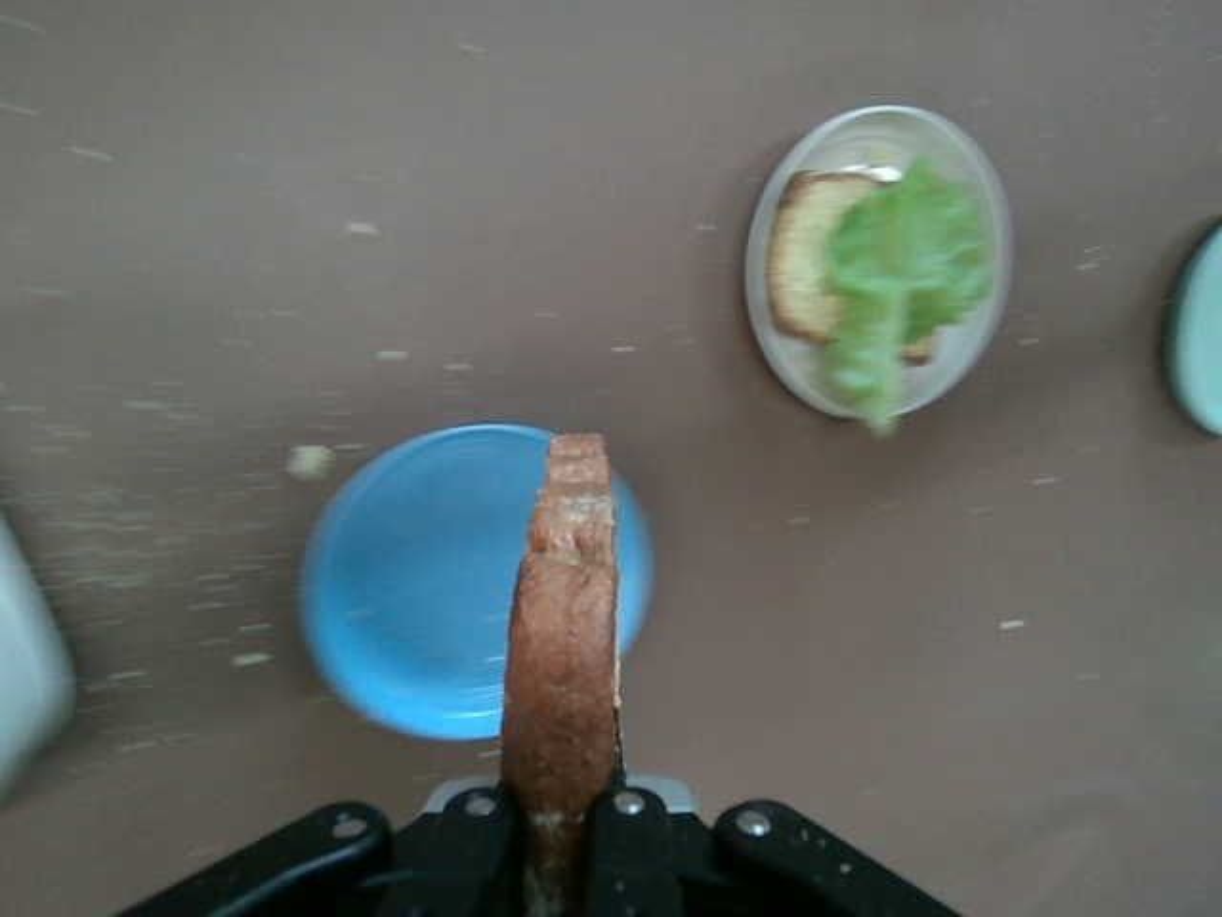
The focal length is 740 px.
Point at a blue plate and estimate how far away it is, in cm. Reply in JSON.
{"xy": [417, 545], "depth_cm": 44.0}
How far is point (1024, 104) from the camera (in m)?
0.518
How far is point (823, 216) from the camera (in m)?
0.461
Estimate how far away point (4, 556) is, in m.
0.364
